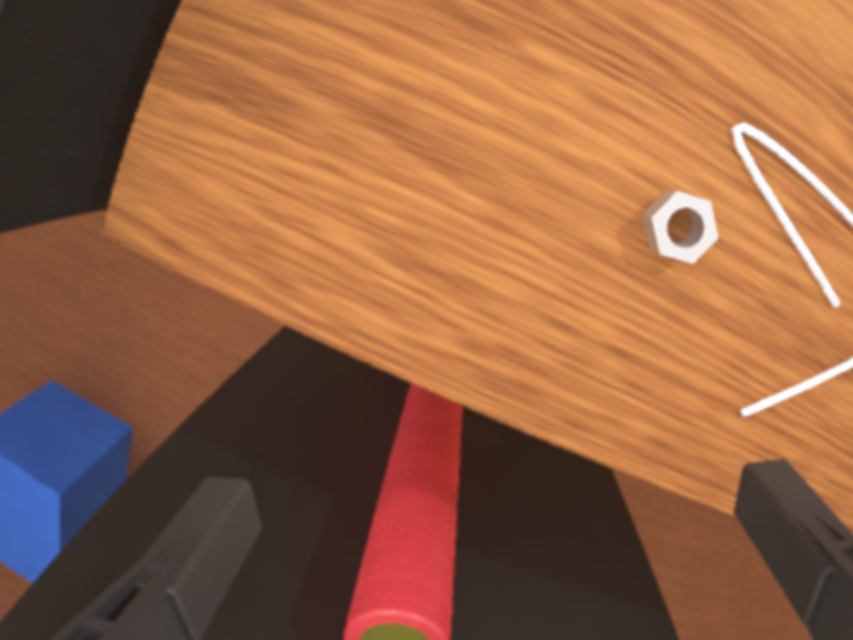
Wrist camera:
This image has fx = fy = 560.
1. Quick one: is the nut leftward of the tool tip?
nope
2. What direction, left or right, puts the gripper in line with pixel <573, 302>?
right
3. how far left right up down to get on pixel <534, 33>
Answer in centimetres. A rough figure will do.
3 centimeters right and 14 centimeters up
